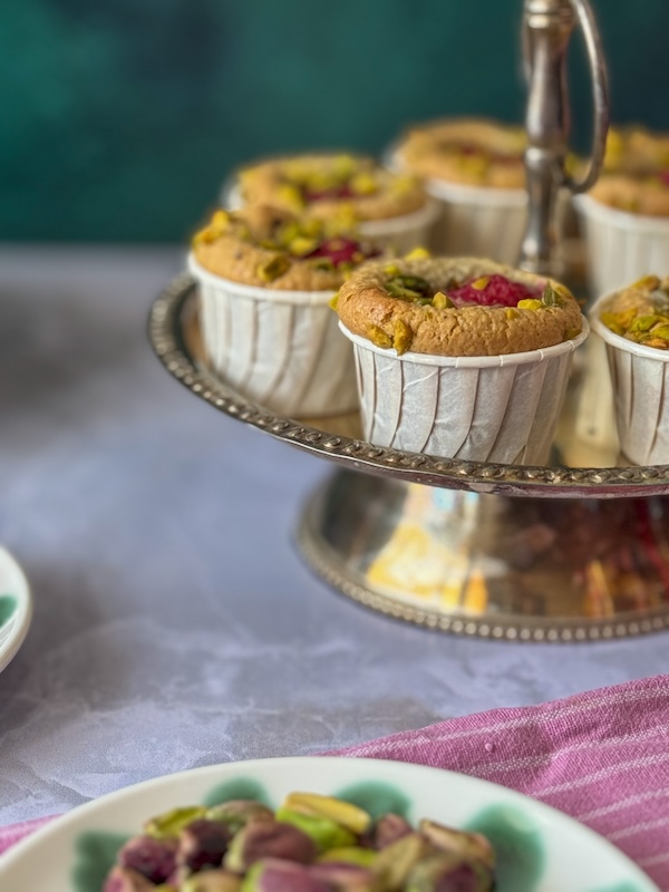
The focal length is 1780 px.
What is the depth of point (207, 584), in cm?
52.4
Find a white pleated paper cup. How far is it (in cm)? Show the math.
Position in the image: (464, 401)
Edges: (359, 395), (560, 404)
Apparent size = sqrt((560 - 359)^2 + (404 - 395)^2) = 201 px
True size ≈ 5.1 cm
Depth = focal length * true size / apparent size = 1780 * 5.1 / 201 = 45.2 cm
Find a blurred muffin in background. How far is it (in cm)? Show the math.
Position in the image: (341, 195)
Edges: (236, 173), (437, 215)
Apparent size = sqrt((437 - 236)^2 + (215 - 173)^2) = 205 px
True size ≈ 6.8 cm
Depth = focal length * true size / apparent size = 1780 * 6.8 / 205 = 59.0 cm
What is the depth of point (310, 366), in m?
0.501
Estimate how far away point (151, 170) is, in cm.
75.3
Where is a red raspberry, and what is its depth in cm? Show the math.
Position in the image: (492, 292)
Edges: (448, 293), (540, 291)
Apparent size = sqrt((540 - 448)^2 + (293 - 291)^2) = 92 px
True size ≈ 2.4 cm
Depth = focal length * true size / apparent size = 1780 * 2.4 / 92 = 46.4 cm
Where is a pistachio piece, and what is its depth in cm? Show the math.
Position in the image: (330, 810)
Edges: (287, 797), (370, 822)
Apparent size = sqrt((370 - 287)^2 + (822 - 797)^2) = 87 px
True size ≈ 1.9 cm
Depth = focal length * true size / apparent size = 1780 * 1.9 / 87 = 38.9 cm
